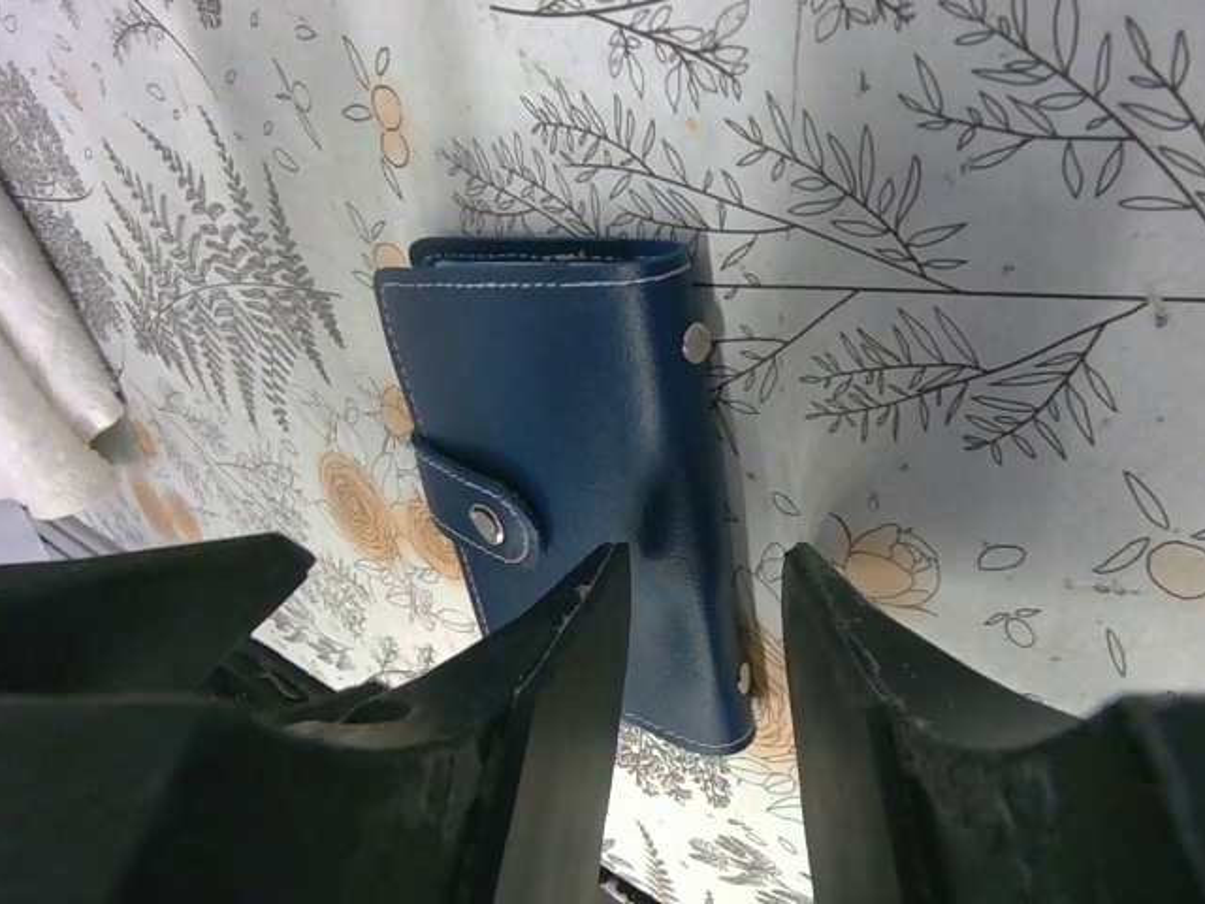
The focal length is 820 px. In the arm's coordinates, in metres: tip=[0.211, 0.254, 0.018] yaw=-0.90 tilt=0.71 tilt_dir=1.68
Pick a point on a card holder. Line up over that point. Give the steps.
Card holder: pixel (543, 328)
Where the gripper would land: (712, 554)
Offset right in the picture ≈ -0.033 m
Offset up in the picture ≈ 0.039 m
Picture right, in the arm's axes = (cos(yaw), sin(yaw)) = (cos(-0.90), sin(-0.90)) = (0.622, -0.783)
Picture up, in the arm's axes = (-sin(yaw), cos(yaw)) = (0.783, 0.622)
Move = offset right * picture right + offset up * picture up = -0.033 * (0.622, -0.783) + 0.039 * (0.783, 0.622) = (0.010, 0.050) m
Goal = tip + move = (0.211, 0.254) + (0.010, 0.050) = (0.221, 0.304) m
Length of the move = sqrt(0.010^2 + 0.050^2) = 0.051 m
Lined up before the move (within 0.02 m)? 0.051 >= 0.02, so no
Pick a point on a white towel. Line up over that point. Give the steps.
White towel: pixel (10, 390)
Where the gripper would land: (712, 554)
Offset right in the picture ≈ -0.335 m
Offset up in the picture ≈ -0.046 m, ignoring height (the point only appears above the landing spot because of the viewpoint)
Picture right, in the arm's axes = (cos(yaw), sin(yaw)) = (cos(-0.90), sin(-0.90)) = (0.622, -0.783)
Picture up, in the arm's axes = (-sin(yaw), cos(yaw)) = (0.783, 0.622)
Move = offset right * picture right + offset up * picture up = -0.335 * (0.622, -0.783) + (-0.046) * (0.783, 0.622) = (-0.244, 0.234) m
Goal = tip + move = (0.211, 0.254) + (-0.244, 0.234) = (-0.033, 0.488) m
Length of the move = sqrt((-0.244)^2 + 0.234^2) = 0.338 m
Lined up before the move (within 0.02 m)? 0.338 >= 0.02, so no
